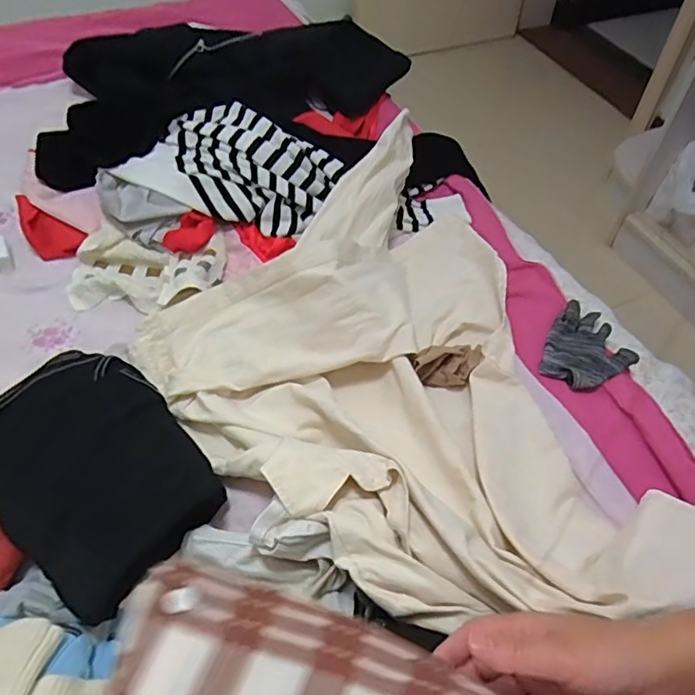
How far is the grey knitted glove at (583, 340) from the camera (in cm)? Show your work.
Opposite edges: (555, 318), (637, 362)
True size ≈ 13.2 cm
Apparent size = √((637 - 555)² + (362 - 318)²) = 93 px
Focal length ≈ 550 px
Depth = focal length × true size / apparent size = 550 × 13.2 / 93 = 78.1 cm
